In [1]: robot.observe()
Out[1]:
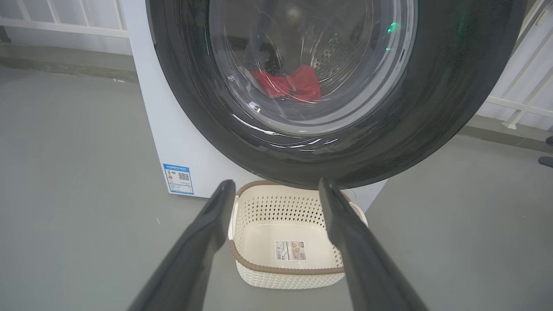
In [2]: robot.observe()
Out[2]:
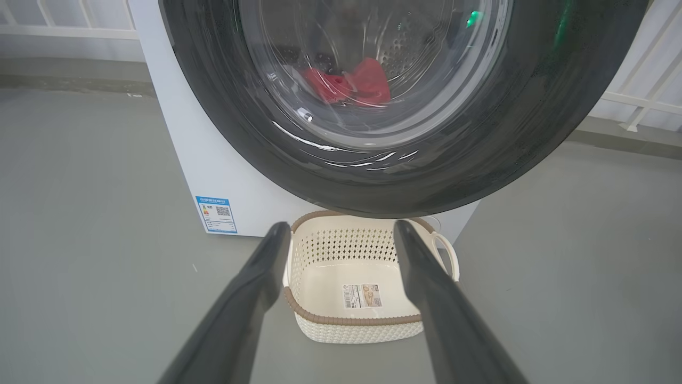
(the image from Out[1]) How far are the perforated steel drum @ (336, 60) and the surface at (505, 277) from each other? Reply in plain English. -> Roughly 79.3 cm.
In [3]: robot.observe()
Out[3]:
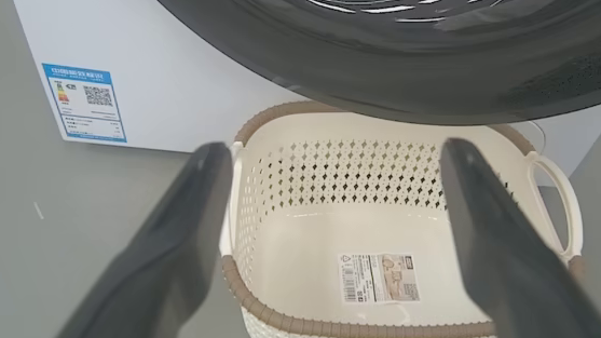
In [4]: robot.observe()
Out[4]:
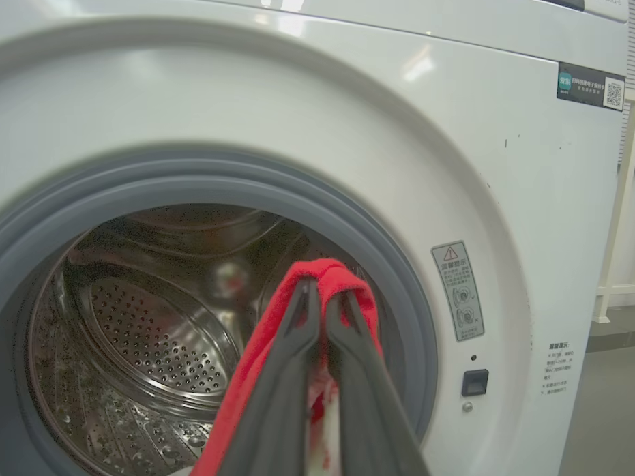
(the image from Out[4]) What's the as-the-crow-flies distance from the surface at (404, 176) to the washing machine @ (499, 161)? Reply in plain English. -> About 5.8 cm apart.
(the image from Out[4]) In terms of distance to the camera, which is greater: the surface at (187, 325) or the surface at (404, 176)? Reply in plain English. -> I'd go with the surface at (187, 325).
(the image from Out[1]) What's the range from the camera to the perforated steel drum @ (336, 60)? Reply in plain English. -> Around 43.3 cm.
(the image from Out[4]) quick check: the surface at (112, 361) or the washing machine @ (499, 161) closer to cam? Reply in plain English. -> That's the washing machine @ (499, 161).
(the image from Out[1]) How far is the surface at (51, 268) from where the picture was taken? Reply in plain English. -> Its depth is about 44.4 cm.
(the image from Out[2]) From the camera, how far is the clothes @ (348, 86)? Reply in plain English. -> 46.5 cm from the camera.
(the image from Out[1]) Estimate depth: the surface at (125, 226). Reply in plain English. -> Roughly 54.8 cm from the viewpoint.
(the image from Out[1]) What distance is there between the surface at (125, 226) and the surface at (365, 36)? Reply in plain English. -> Estimated: 71.1 cm.
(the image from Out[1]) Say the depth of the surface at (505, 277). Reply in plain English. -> I'd say 58.4 cm.
